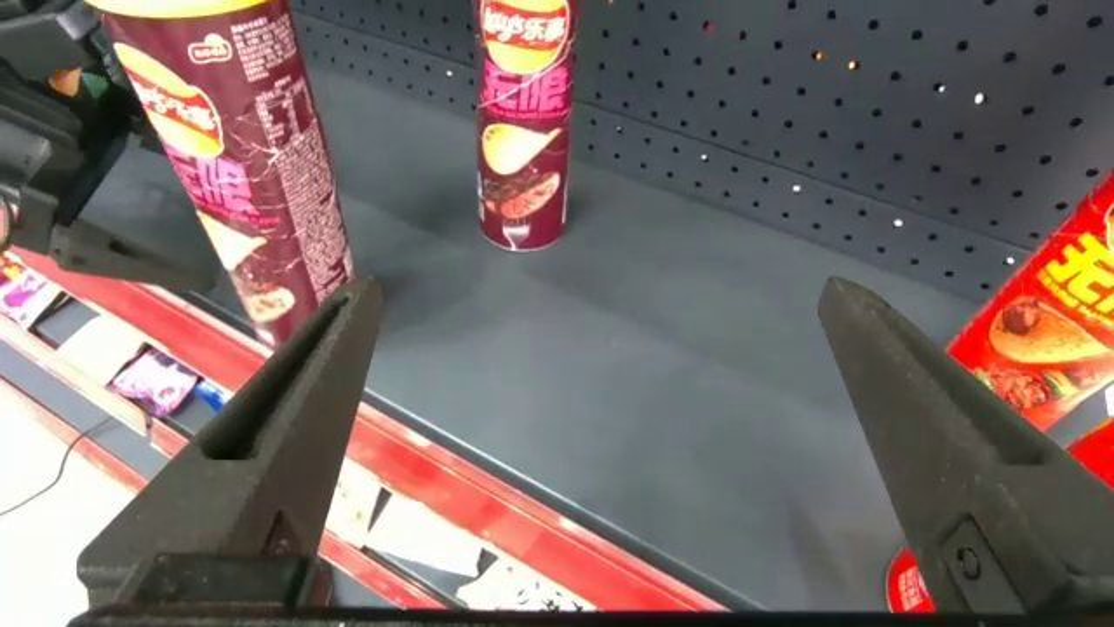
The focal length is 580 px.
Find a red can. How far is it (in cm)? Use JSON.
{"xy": [528, 26], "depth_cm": 30.2}
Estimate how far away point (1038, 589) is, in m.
0.066
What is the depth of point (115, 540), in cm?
6.5
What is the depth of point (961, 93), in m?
0.350
